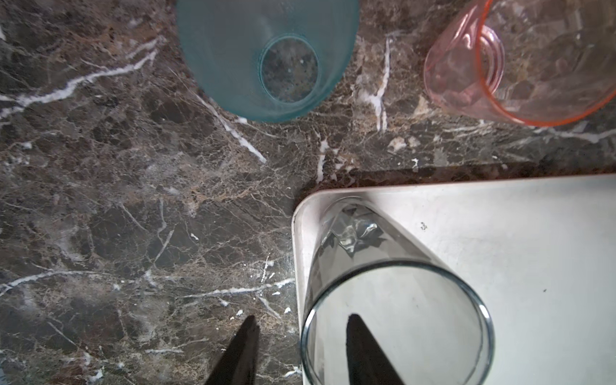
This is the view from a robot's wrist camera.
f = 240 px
[request] camera to the spot at pixel <24, 170> distance pls
a. 14.9 centimetres
b. 39.1 centimetres
c. 9.2 centimetres
d. 24.2 centimetres
[reply] d.
[request] What is the true 3D distance from the spot at pixel <515, 292> to the spot at pixel <539, 354>?
a. 5.6 centimetres
b. 8.1 centimetres
[reply] b.
[request] Of the spot at pixel <533, 36> and the spot at pixel <515, 292>, which is a longer way from the camera?
a. the spot at pixel <533, 36>
b. the spot at pixel <515, 292>
[reply] b.
[request] From where this photo was taken, how far away is the spot at pixel <112, 250>?
a. 11.3 centimetres
b. 17.2 centimetres
c. 26.2 centimetres
[reply] c.
[request] Please estimate how far the spot at pixel <38, 67> lies from the spot at pixel <24, 170>.
a. 14.7 centimetres
b. 10.1 centimetres
[reply] b.
[request] What's the depth of the spot at pixel <465, 327> in this frame?
a. 12.0 centimetres
b. 4.1 centimetres
c. 2.4 centimetres
d. 7.0 centimetres
[reply] a.
